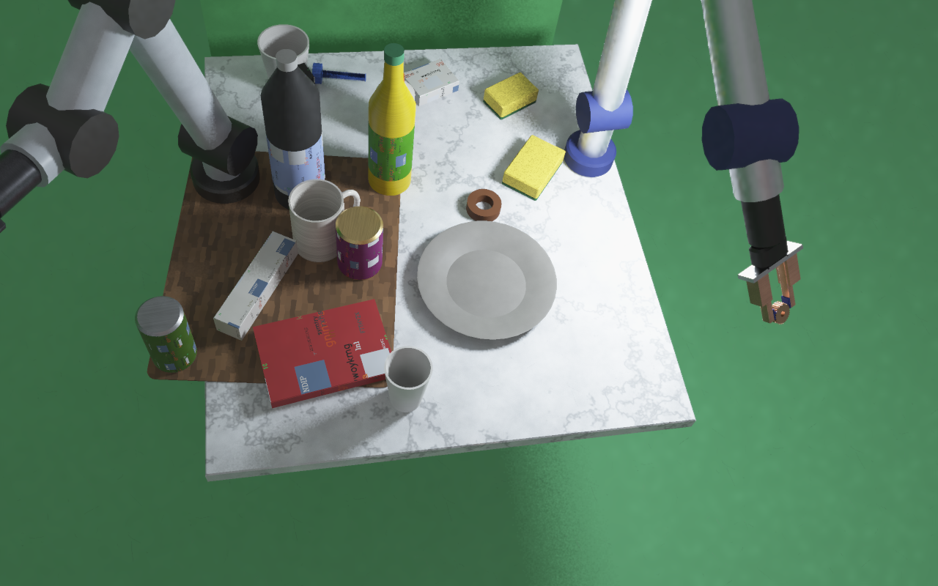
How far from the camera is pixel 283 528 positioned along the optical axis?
1.926 m

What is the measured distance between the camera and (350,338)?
133.7 cm

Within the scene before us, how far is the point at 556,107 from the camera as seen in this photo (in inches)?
65.89

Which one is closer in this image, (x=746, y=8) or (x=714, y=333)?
(x=746, y=8)

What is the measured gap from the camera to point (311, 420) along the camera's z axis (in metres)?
1.284

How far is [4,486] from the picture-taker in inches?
75.31

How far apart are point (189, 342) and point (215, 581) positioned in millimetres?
813

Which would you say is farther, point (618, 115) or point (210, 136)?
point (618, 115)

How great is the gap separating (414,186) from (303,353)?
15.36 inches

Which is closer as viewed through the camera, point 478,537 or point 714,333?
point 478,537

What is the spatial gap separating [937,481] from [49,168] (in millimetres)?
2104

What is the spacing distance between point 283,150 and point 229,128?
0.328 ft

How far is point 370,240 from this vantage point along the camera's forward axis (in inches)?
52.42

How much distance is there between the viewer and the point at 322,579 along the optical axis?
1877 millimetres

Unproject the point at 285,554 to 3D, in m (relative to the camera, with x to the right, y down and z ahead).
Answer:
(-0.404, 0.575, 1.898)

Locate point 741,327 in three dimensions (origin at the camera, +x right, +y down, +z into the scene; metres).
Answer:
(0.737, 0.094, 2.331)

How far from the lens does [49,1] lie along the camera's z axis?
2.715 meters
